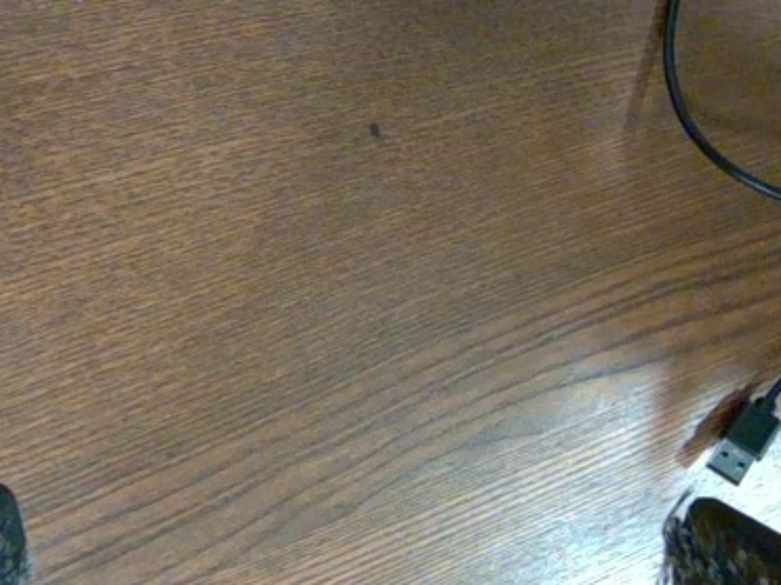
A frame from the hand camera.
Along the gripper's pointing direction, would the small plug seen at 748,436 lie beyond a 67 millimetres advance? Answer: Yes.
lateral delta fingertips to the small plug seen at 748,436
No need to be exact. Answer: 14 centimetres to the right.
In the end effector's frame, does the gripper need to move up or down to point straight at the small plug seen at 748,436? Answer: Down.
